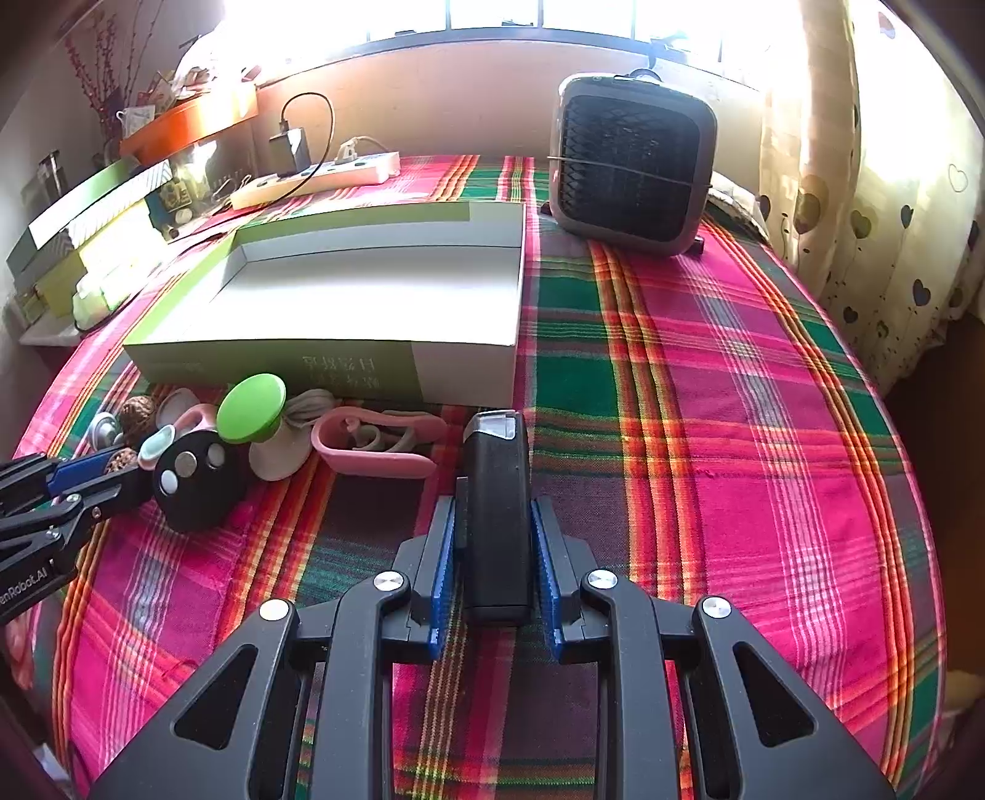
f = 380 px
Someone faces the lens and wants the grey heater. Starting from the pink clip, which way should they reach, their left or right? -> left
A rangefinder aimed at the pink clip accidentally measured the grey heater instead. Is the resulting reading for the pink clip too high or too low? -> too high
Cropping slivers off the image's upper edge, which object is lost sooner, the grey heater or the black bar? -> the grey heater
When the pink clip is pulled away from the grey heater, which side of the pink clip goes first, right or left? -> left
